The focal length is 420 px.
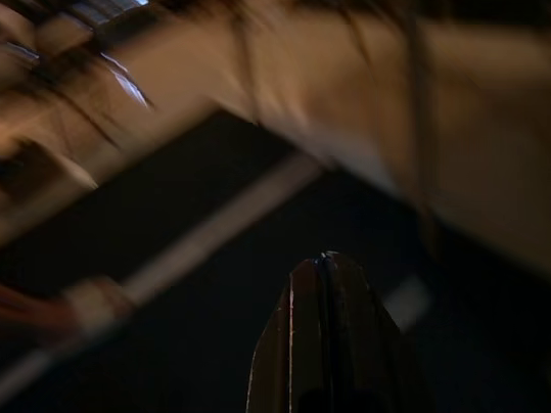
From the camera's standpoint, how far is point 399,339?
79 mm

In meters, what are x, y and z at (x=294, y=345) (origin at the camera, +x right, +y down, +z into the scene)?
(0.004, 0.026, 0.077)

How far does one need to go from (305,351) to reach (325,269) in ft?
0.081

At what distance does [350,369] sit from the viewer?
0.071 meters

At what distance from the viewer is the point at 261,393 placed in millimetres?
73

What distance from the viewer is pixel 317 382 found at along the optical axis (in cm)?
7.0

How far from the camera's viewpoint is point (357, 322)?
8.0cm

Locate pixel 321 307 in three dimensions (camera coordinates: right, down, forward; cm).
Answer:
(0.9, 2.1, 8.5)

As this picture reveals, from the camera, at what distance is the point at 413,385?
0.232ft

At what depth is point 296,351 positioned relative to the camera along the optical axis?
76 millimetres

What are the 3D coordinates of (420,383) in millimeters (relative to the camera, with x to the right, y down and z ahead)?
(26, 31, 72)

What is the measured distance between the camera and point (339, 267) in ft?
0.314

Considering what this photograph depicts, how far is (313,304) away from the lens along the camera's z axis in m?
0.086
